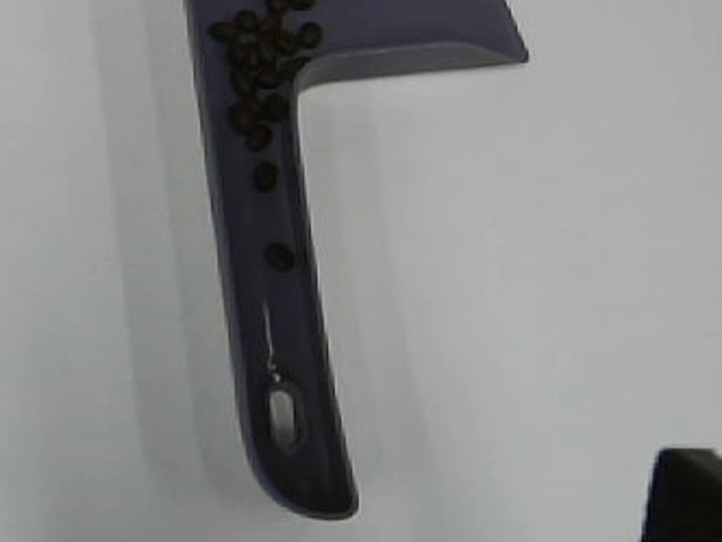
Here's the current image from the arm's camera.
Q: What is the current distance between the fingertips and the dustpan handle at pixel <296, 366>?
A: 9.3 inches
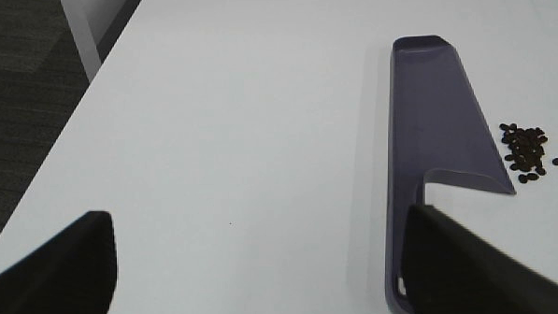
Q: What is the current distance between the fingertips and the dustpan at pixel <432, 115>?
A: 17.7 inches
